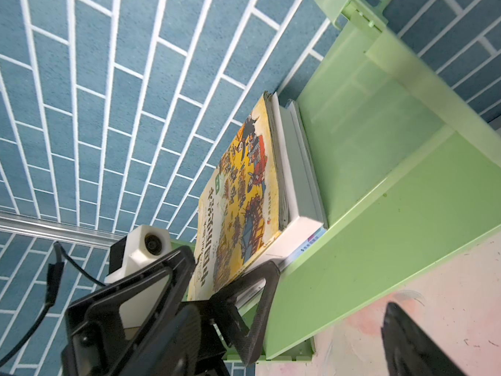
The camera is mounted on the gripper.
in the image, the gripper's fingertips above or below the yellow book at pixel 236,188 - below
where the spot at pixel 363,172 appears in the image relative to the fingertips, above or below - above
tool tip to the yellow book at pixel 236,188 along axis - 197 millimeters
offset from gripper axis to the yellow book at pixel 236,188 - 59 millimeters to the left, 63 millimeters down
